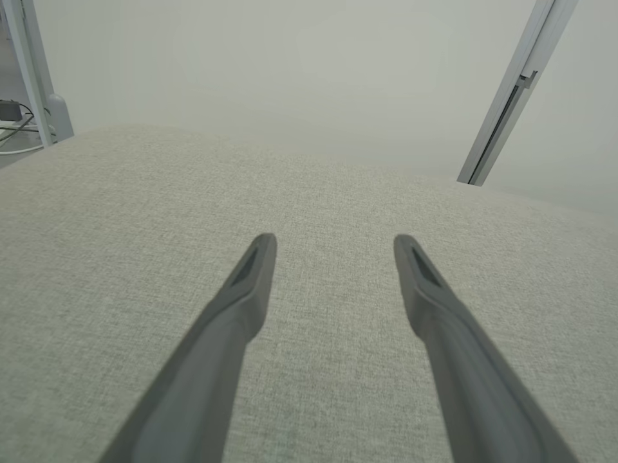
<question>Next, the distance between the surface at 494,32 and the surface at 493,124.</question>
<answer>179 millimeters.</answer>
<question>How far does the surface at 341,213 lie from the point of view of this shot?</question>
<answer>295 millimeters.</answer>
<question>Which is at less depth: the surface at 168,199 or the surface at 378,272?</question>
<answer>The surface at 378,272.</answer>
